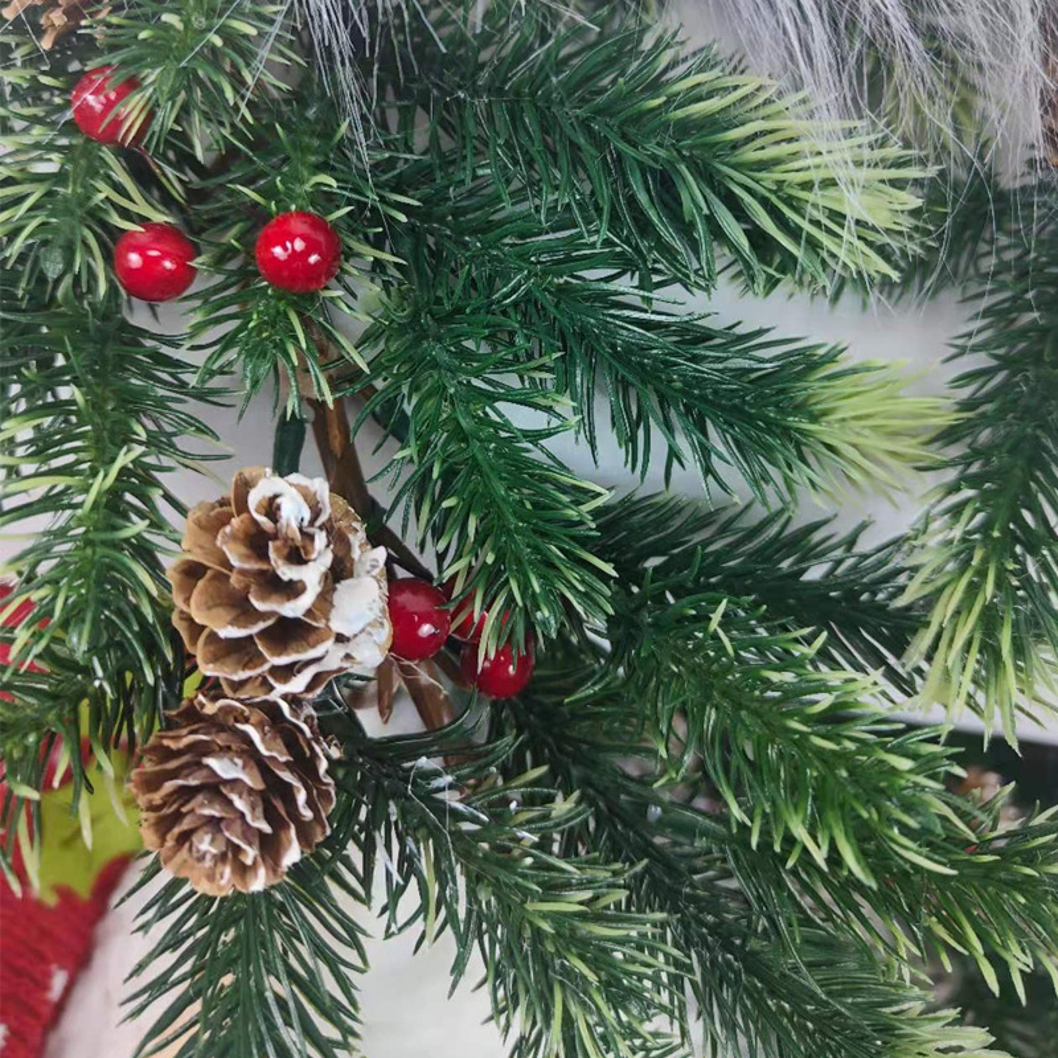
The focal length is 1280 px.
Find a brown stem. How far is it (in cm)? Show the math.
Pixel: (356, 480)
Edge pixels: (310, 400), (423, 579)
Size in the image = sqrt((423 - 310)**2 + (579 - 400)**2) = 212 px
Actual size ~ 3.5 cm
Depth = focal length * actual size / size in the image = 1280 * 3.5 / 212 = 21.1 cm
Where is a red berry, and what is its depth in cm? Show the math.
Pixel: (298, 251)
Edge pixels: (257, 242), (340, 262)
Size in the image = sqrt((340 - 257)**2 + (262 - 242)**2) = 85 px
Actual size ~ 1.2 cm
Depth = focal length * actual size / size in the image = 1280 * 1.2 / 85 = 18.1 cm
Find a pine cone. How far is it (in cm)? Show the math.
Pixel: (279, 587)
Edge pixels: (226, 497), (332, 675)
Size in the image = sqrt((332 - 226)**2 + (675 - 497)**2) = 207 px
Actual size ~ 2.8 cm
Depth = focal length * actual size / size in the image = 1280 * 2.8 / 207 = 17.3 cm
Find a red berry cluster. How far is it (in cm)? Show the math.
Pixel: (163, 244)
Edge pixels: (70, 101), (308, 291)
Size in the image = sqrt((308 - 70)**2 + (291 - 101)**2) = 305 px
Actual size ~ 4.2 cm
Depth = focal length * actual size / size in the image = 1280 * 4.2 / 305 = 17.6 cm
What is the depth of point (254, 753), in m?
0.171
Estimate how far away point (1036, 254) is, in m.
0.230
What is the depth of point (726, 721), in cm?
17.9
